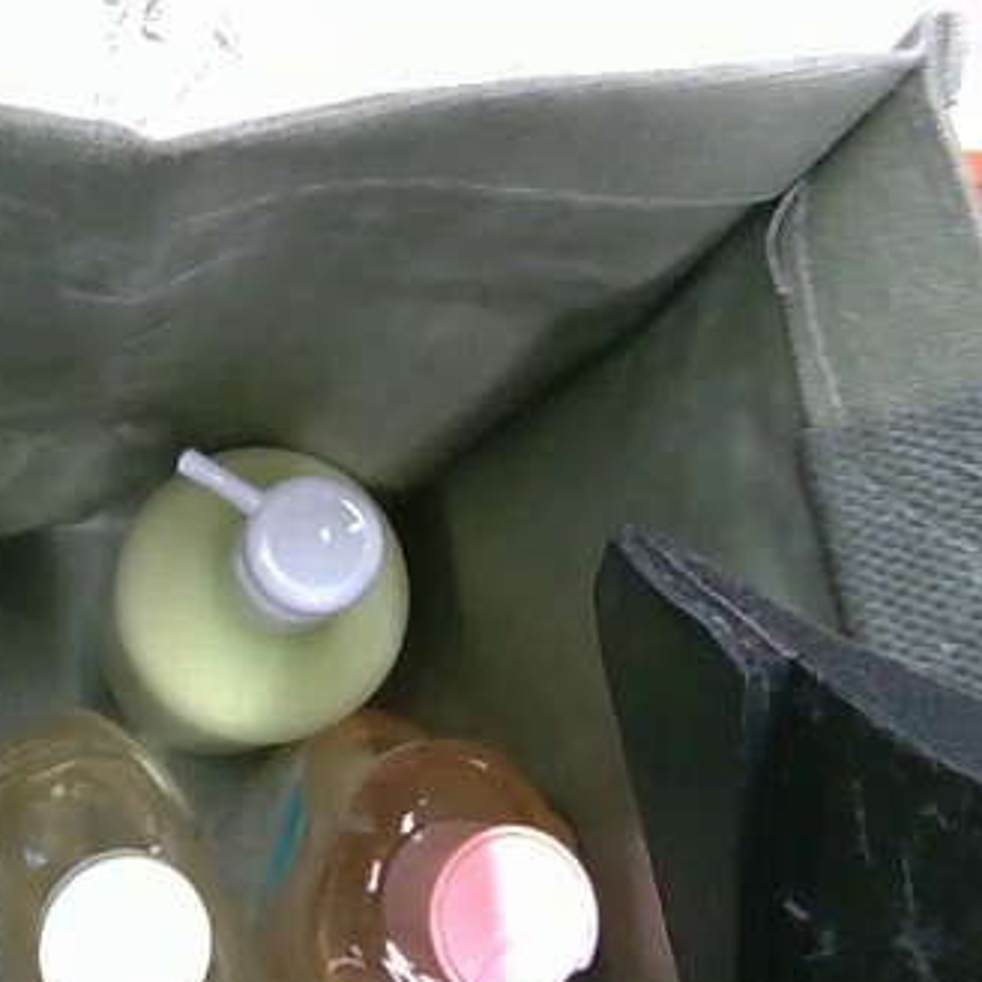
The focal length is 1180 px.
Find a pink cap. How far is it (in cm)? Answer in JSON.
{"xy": [510, 899], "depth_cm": 20.0}
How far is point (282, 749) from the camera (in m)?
0.313
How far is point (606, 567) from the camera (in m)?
0.147
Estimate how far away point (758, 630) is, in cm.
10.7
